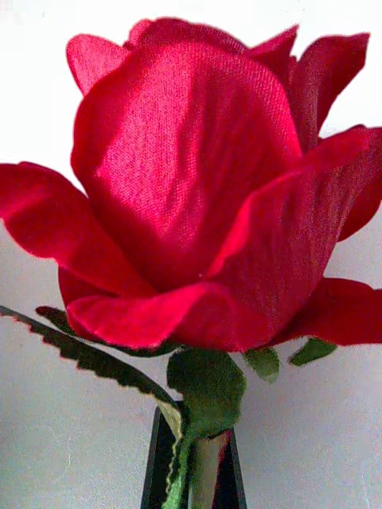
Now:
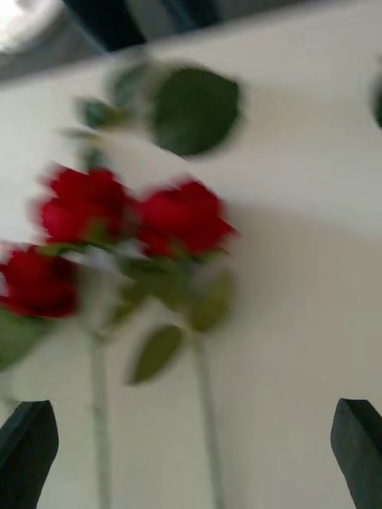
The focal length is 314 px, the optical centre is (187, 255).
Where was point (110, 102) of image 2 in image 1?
out of view
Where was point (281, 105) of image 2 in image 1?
out of view
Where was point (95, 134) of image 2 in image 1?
out of view
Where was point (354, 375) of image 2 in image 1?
out of view
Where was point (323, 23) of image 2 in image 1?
out of view
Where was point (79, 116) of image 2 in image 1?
out of view
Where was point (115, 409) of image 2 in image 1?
out of view
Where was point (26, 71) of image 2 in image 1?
out of view
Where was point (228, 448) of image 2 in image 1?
out of view
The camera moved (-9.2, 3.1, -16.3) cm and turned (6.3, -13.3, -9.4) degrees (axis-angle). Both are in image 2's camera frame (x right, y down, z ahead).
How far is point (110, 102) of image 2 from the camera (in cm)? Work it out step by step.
In image 1: out of view, so can't triangulate
Estimated depth ≈ 34.9 cm
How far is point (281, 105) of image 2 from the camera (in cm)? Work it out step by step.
In image 1: out of view, so can't triangulate
Estimated depth ≈ 29.9 cm
